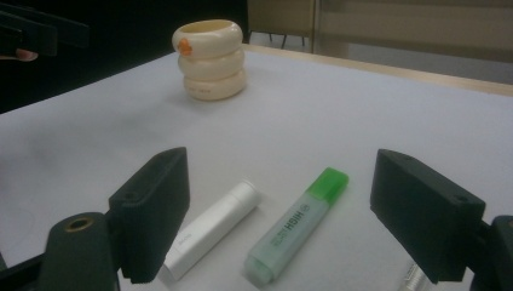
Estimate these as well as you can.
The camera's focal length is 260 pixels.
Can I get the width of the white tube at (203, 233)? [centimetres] Roughly 2.3 centimetres.
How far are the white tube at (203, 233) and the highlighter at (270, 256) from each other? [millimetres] ~51 millimetres
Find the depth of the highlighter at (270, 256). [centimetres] That's 17.9 centimetres.
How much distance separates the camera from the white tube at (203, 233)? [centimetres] I'd say 19.3 centimetres.
